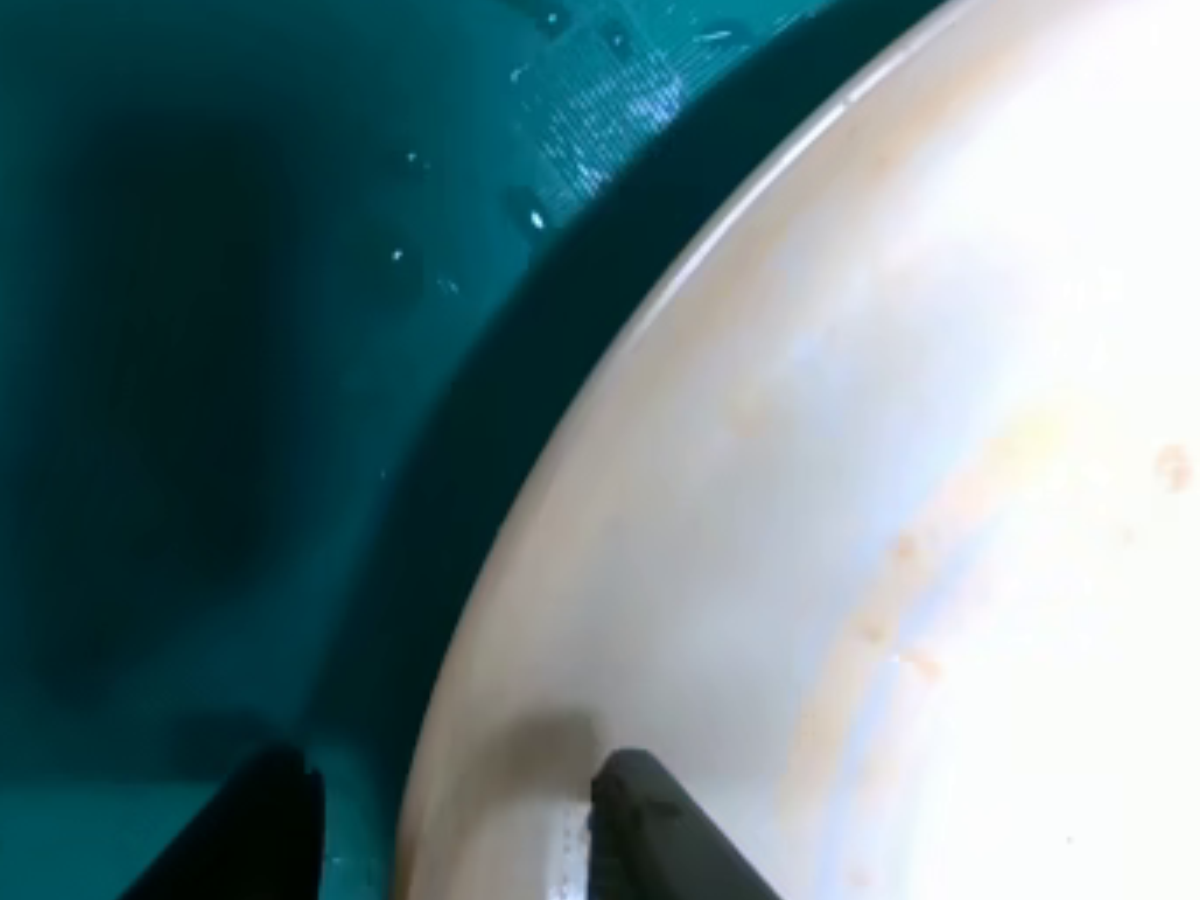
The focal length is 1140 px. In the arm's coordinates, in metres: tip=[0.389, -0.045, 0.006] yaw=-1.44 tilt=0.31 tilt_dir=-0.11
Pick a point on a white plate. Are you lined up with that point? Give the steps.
White plate: at (1086, 379)
Where the gripper would land: (445, 763)
Gap right in the image ~ 0.058 m
Gap up in the image ~ 0.035 m
Image right, in the arm's axes = (cos(yaw), sin(yaw)) = (cos(-1.44), sin(-1.44)) = (0.130, -0.991)
Image up, in the arm's axes = (-sin(yaw), cos(yaw)) = (0.991, 0.130)
Move = gap right * image right + gap up * image up = 0.058 * (0.130, -0.991) + 0.035 * (0.991, 0.130) = (0.042, -0.053) m
New position = tip + move = (0.389, -0.045) + (0.042, -0.053) = (0.431, -0.098) m
Distance to move = sqrt(0.042**2 + (-0.053)**2) = 0.068 m
Lined up (within 0.02 m)? 0.068 >= 0.02, so no
